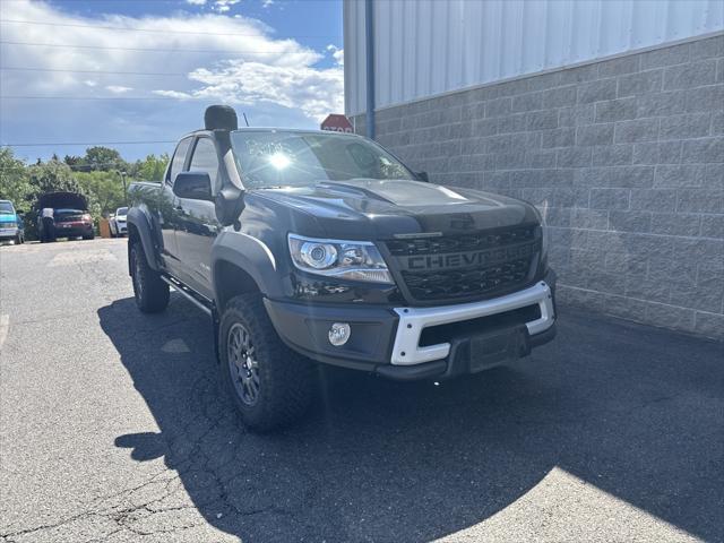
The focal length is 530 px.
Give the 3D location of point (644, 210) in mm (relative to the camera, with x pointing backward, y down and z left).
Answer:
(-5215, -595, -2773)

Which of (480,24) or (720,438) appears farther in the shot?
(480,24)

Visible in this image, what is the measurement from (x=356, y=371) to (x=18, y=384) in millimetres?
2914

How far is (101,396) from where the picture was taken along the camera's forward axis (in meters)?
3.85

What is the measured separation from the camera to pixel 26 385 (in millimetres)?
4117

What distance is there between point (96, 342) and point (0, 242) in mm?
17718

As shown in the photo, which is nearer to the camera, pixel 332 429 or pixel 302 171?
pixel 332 429

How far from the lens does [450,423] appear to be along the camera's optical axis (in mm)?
3279

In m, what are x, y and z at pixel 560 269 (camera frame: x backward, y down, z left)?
(-6.09, -0.02, -2.28)

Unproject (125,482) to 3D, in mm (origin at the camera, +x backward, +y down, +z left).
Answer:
(-2744, 1091, 1225)

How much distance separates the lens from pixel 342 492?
2607 mm

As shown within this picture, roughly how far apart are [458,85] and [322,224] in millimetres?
5069

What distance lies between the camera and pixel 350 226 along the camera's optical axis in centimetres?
273

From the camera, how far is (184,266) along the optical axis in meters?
4.60

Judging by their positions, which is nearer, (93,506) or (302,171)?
(93,506)

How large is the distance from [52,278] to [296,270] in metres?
7.98

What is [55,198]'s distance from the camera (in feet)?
70.3

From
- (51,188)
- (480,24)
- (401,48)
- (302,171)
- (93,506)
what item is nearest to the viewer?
(93,506)

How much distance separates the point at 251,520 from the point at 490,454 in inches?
52.0

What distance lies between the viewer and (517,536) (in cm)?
228

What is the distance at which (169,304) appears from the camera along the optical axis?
6699 millimetres

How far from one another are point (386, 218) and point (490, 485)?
1.44 metres

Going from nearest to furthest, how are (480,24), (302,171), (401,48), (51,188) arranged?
(302,171), (480,24), (401,48), (51,188)
